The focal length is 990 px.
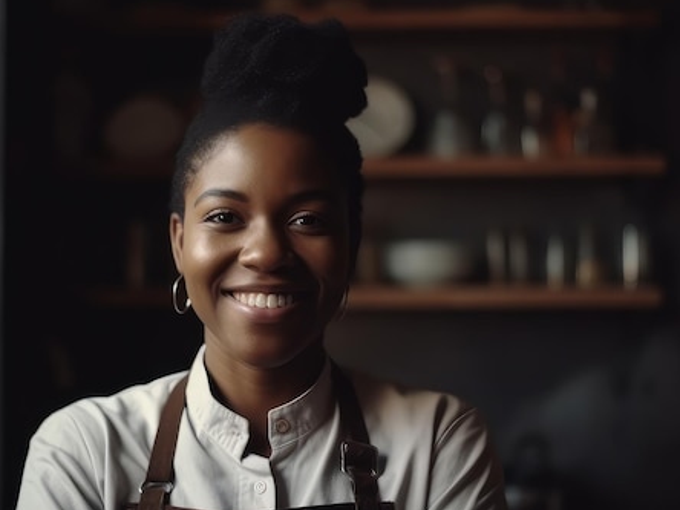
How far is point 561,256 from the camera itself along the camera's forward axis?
336cm

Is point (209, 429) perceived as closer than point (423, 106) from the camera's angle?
Yes

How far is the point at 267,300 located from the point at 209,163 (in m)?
0.22

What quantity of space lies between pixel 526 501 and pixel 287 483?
167 centimetres

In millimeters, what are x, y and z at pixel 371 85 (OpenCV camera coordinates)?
(108, -587, 3440)

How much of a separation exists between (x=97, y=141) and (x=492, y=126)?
1.36 m

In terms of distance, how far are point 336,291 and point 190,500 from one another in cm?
36

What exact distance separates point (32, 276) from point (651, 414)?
2092 millimetres

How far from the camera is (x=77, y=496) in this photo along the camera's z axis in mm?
1328

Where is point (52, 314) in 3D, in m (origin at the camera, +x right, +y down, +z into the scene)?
(-0.90, 0.19, 3.07)

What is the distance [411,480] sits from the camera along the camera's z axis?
56.3 inches

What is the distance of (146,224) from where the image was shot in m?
3.45

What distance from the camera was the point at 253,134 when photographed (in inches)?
54.4

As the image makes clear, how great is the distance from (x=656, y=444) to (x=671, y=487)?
0.50 ft

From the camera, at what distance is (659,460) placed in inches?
134

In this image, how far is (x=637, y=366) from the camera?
342cm

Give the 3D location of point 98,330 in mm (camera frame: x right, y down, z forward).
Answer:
(-842, 262, 3418)

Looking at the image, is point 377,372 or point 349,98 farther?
point 377,372

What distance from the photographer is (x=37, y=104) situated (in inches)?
112

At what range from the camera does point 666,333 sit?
3.42 m
